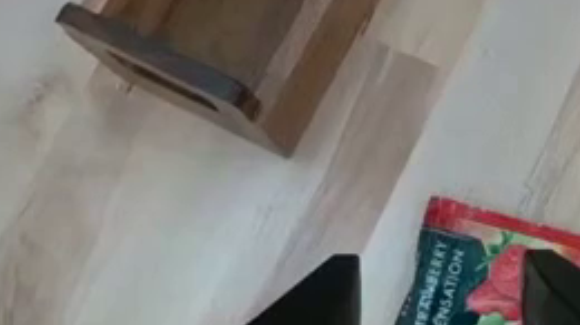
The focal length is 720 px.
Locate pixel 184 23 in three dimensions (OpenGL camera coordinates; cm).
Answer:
(-4.1, 5.6, -29.6)

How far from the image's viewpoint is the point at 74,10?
240 mm

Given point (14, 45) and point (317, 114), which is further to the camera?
point (14, 45)

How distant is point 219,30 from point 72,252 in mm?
103

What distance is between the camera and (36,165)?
0.30 meters

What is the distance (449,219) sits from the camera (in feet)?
0.86

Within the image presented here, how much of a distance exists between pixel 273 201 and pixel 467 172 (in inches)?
2.92

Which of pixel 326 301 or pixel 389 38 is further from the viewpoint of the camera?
pixel 389 38

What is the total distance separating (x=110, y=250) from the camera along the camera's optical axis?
0.29 metres

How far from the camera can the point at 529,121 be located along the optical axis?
266mm

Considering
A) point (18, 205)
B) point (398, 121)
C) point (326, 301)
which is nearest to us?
point (326, 301)

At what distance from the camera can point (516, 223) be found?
0.26m

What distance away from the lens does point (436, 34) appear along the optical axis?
280 millimetres

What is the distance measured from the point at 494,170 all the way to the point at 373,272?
5.9 cm

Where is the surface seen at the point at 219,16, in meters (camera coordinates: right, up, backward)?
(-0.027, 0.058, -0.294)

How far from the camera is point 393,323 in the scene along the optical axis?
260 mm

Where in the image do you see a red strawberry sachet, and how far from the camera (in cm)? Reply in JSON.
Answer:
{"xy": [498, 301], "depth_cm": 24.8}

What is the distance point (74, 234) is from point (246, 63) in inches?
3.70
